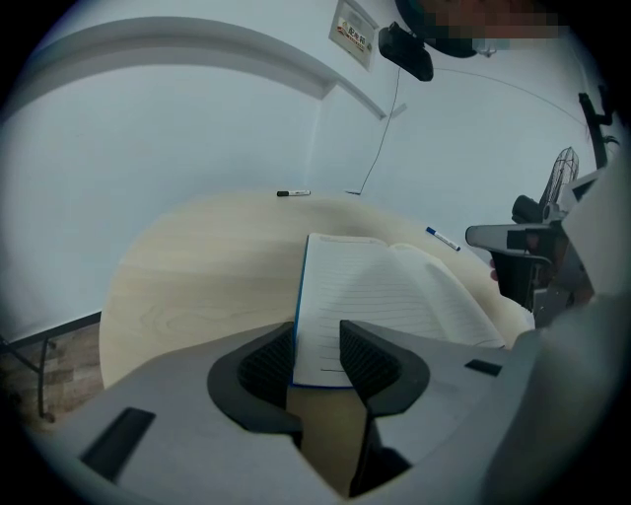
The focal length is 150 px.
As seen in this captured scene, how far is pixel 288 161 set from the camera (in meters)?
0.933

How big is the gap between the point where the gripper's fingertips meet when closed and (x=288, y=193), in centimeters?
46.2

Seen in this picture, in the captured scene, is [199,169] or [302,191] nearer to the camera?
[302,191]

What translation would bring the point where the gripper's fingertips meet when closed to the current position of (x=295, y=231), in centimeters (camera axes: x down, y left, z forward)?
(-8.8, 5.0, 16.7)

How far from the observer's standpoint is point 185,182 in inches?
22.68

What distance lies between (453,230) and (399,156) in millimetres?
893

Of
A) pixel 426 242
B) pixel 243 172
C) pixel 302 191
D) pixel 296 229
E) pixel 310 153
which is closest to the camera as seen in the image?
pixel 296 229

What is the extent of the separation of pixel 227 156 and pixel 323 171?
69.4 cm

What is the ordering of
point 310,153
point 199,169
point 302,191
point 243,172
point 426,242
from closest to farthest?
point 426,242, point 302,191, point 199,169, point 243,172, point 310,153

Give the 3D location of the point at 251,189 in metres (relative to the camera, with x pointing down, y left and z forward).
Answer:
(-0.224, 0.246, 0.508)

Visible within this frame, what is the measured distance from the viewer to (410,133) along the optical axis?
3.615 feet

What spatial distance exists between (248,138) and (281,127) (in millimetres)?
227

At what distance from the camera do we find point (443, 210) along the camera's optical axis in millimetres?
1123

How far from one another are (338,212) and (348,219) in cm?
5.2

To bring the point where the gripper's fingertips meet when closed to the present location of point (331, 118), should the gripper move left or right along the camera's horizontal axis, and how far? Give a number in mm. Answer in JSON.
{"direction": "right", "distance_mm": 92}

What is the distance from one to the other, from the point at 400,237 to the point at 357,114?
1.234 meters

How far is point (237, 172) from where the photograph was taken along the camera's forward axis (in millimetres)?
743

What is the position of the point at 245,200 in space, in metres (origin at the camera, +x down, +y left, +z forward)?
(-0.140, 0.207, 0.388)

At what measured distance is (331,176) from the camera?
45.46 inches

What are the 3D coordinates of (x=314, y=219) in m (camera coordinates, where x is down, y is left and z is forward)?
(-0.072, 0.009, 0.347)

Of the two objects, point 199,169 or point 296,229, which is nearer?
point 296,229

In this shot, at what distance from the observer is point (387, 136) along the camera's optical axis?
1.263 m

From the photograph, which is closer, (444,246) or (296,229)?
(296,229)

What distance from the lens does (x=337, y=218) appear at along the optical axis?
38.6cm

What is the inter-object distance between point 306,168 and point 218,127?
666 millimetres

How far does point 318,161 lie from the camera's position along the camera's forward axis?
3.345 feet
